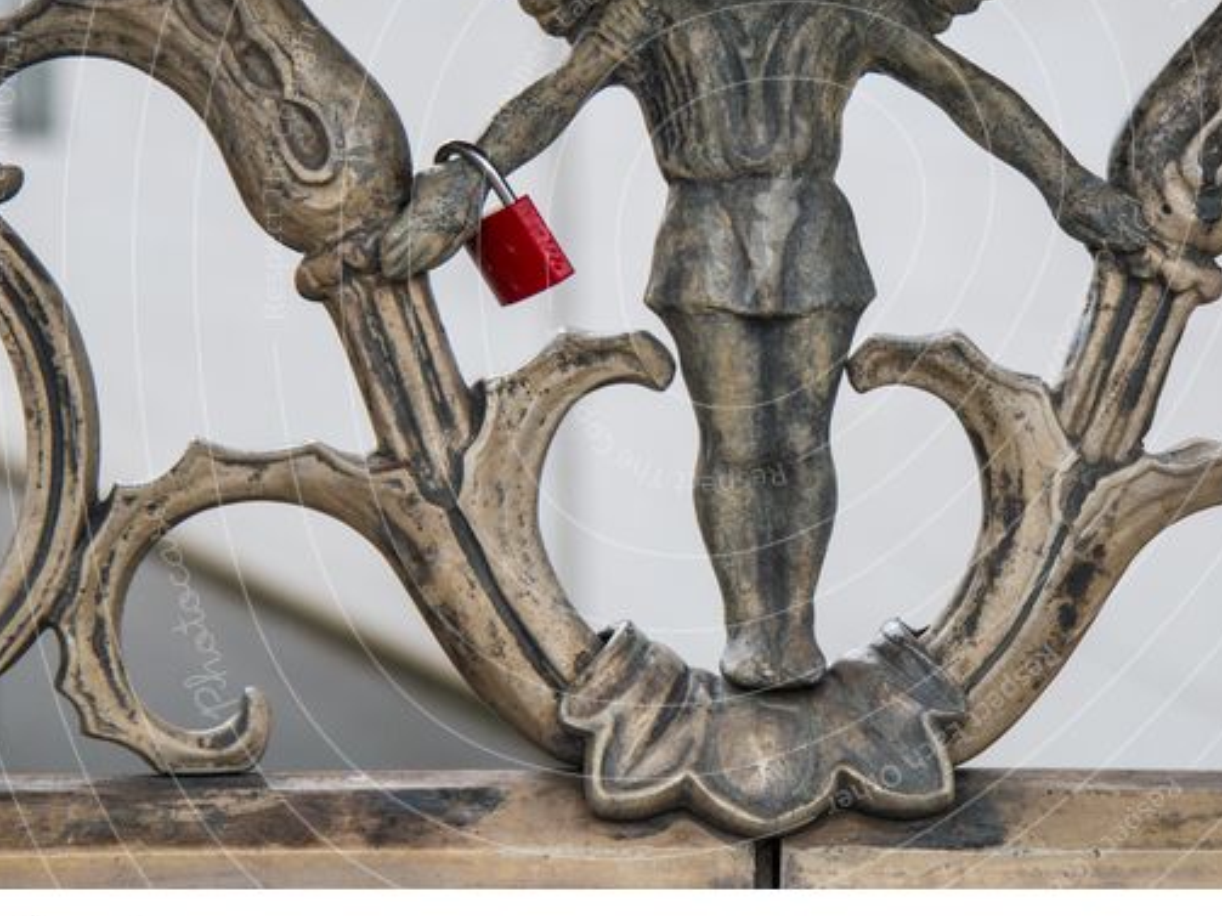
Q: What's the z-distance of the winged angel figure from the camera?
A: 165 cm
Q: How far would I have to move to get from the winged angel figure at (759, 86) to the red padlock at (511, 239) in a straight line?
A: 12 cm
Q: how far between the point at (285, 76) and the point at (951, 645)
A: 37 cm
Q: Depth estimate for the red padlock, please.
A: 167 cm
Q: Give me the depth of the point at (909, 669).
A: 168 cm
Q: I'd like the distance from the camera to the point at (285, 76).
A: 165 cm
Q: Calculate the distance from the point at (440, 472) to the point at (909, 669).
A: 22 cm
